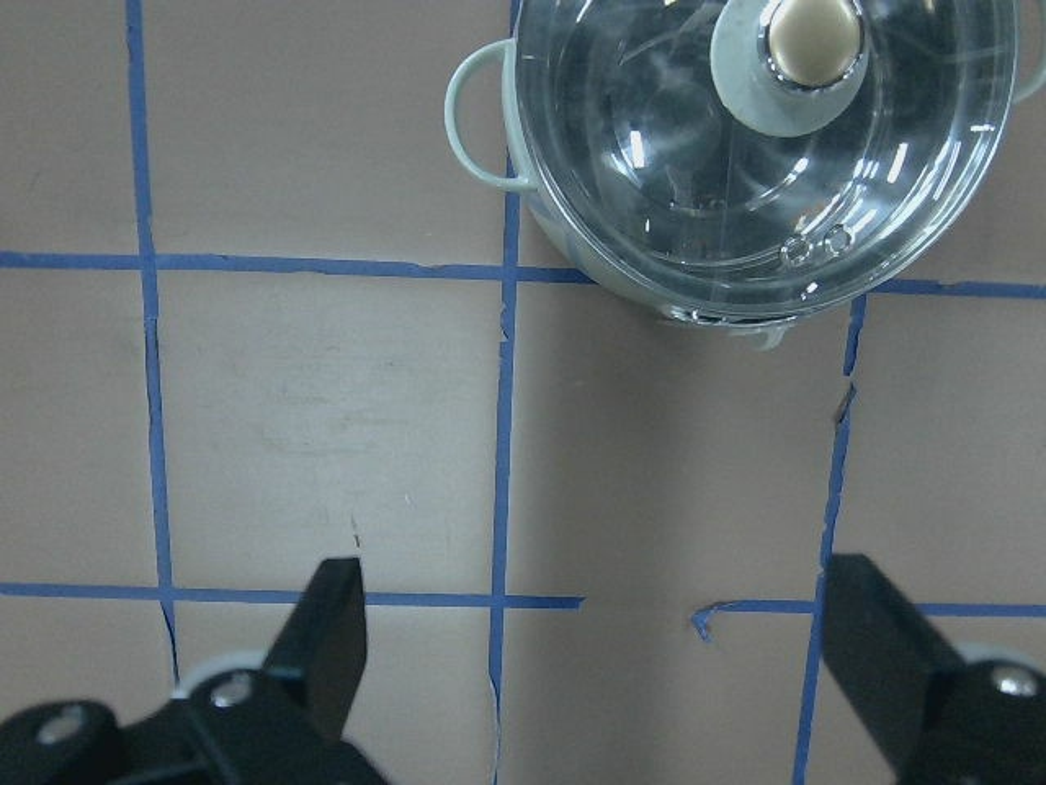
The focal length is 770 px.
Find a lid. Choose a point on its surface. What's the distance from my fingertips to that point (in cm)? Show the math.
Where the fingertips would meet: at (591, 575), depth: about 15.9 cm
Lid: at (746, 205), depth: about 45.6 cm
Ahead = object depth - fingertip depth = 45.6 - 15.9 = 29.7 cm
Right of the fingertips: about 11.4 cm
Down from the fingertips: about -14.9 cm
Distance = sqrt(ahead^2 + right^2 + down^2) = sqrt(29.7^2 + 11.4^2 + (-14.9)^2) = 35.1 cm
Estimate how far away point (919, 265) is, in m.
0.518
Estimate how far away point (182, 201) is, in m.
0.495
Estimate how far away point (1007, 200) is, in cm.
51.1
